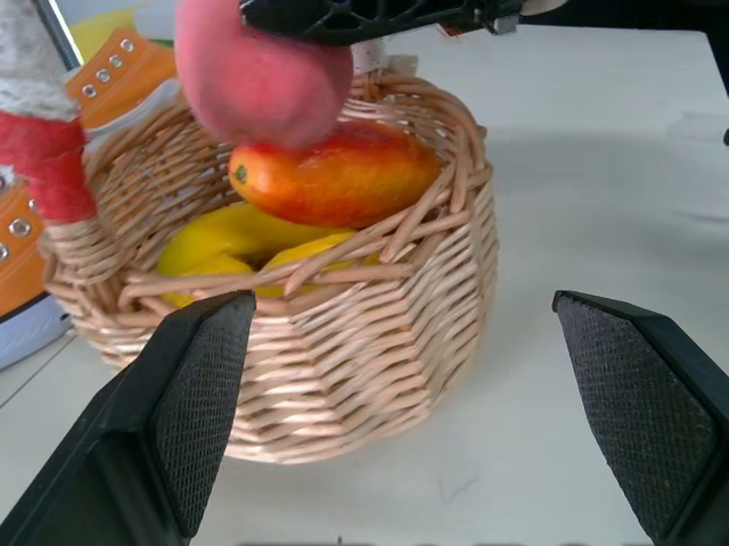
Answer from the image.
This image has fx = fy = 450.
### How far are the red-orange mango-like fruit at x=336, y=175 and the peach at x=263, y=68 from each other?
57 millimeters

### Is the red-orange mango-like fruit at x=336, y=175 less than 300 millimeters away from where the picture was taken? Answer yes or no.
yes

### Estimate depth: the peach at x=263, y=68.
145 millimeters

